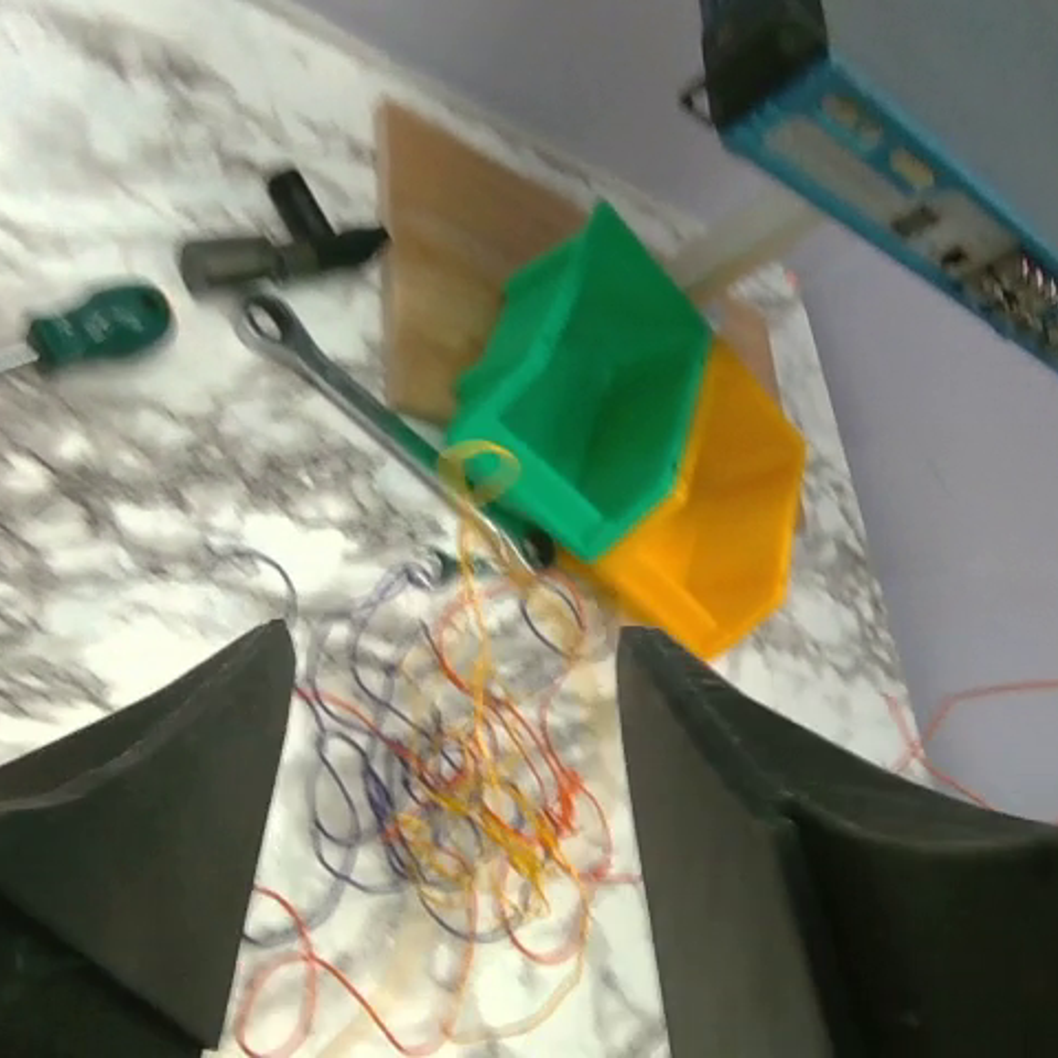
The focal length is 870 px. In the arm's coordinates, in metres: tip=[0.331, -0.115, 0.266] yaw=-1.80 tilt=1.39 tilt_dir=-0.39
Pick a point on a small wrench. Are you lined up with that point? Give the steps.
Small wrench: pixel (267, 329)
Where the gripper would land if lowered vertically: (37, 810)
Offset right in the image ~ 0.056 m
Offset up in the image ~ 0.247 m
Image right, in the arm's axes = (cos(yaw), sin(yaw)) = (cos(-1.80), sin(-1.80)) = (-0.227, -0.974)
Image up, in the arm's axes = (-sin(yaw), cos(yaw)) = (0.974, -0.227)
Move = offset right * image right + offset up * image up = 0.056 * (-0.227, -0.974) + 0.247 * (0.974, -0.227) = (0.228, -0.111) m
New position = tip + move = (0.331, -0.115) + (0.228, -0.111) = (0.559, -0.226) m
Distance to move = sqrt(0.228**2 + (-0.111)**2) = 0.254 m
Lined up (within 0.02 m)? 0.254 >= 0.02, so no
